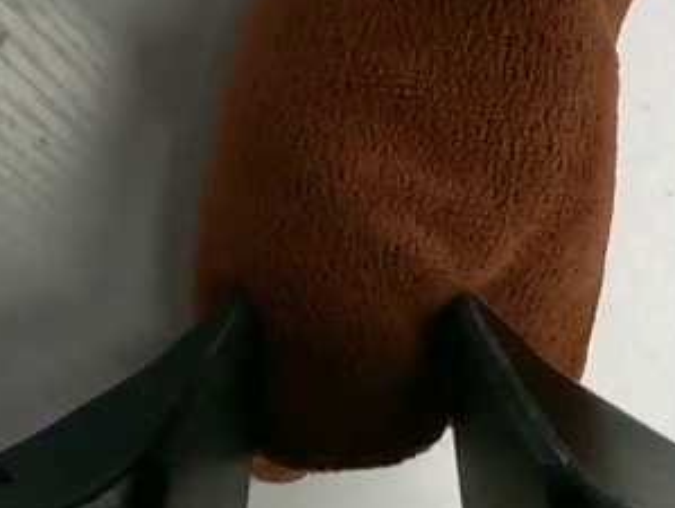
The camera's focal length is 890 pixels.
1. Report the depth value at the spot at pixel (x=411, y=199). No need to be exact.
14 centimeters.
2. Which one is deeper in the image, the spot at pixel (x=355, y=335) or the spot at pixel (x=147, y=448)?
The spot at pixel (x=355, y=335).
3. How much distance lies between the spot at pixel (x=355, y=335) and the spot at pixel (x=147, y=448), point to point? No need to be exact.
6 centimeters.
